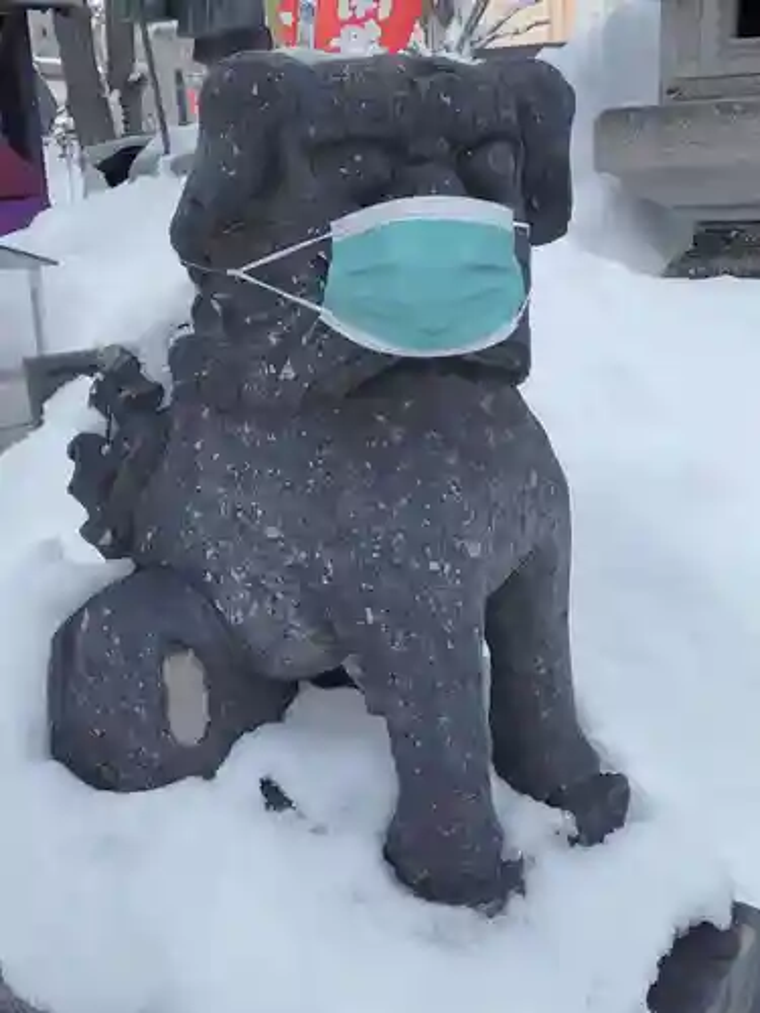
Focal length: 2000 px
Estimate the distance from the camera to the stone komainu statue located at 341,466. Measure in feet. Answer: 4.9 feet
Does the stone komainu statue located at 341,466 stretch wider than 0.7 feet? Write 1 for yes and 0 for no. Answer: 1
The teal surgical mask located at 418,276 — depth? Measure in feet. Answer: 4.7 feet
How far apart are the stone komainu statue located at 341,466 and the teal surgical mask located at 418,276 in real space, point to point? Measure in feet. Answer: 0.5 feet
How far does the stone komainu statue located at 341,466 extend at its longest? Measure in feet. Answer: 2.0 feet
